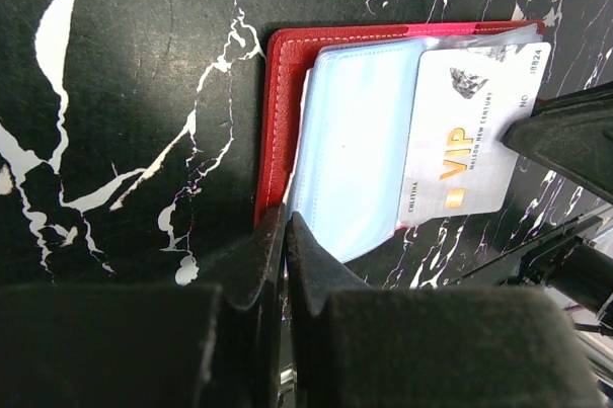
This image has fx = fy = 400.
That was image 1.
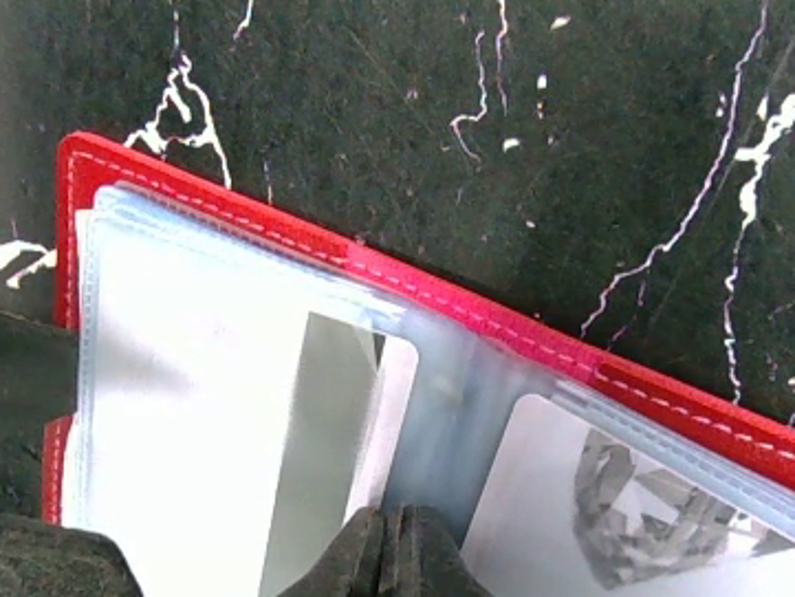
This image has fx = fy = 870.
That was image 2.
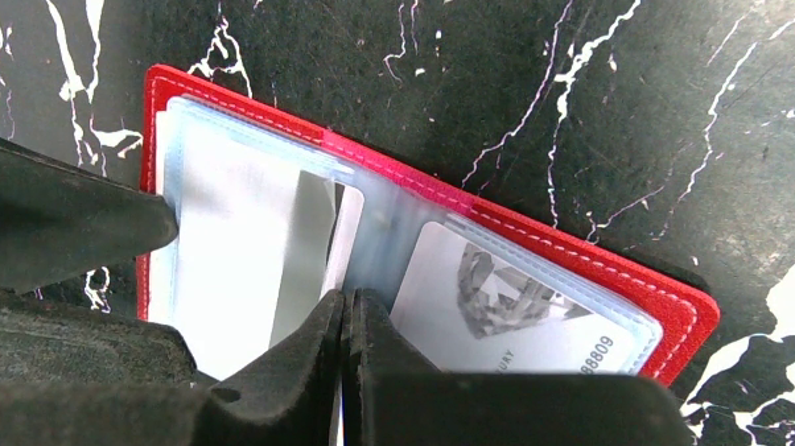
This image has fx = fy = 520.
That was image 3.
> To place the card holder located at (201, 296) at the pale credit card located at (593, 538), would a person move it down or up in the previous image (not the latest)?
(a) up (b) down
b
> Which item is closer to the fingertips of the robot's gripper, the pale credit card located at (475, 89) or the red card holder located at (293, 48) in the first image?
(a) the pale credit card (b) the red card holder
b
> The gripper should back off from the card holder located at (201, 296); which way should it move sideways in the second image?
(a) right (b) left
a
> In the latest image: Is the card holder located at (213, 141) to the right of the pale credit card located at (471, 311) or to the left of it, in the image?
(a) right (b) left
b
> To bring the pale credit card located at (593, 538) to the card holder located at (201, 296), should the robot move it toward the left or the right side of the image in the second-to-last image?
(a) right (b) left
b
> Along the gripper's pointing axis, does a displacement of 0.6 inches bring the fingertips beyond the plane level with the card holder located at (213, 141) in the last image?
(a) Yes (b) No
b
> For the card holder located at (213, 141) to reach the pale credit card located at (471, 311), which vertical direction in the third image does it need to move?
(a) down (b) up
a
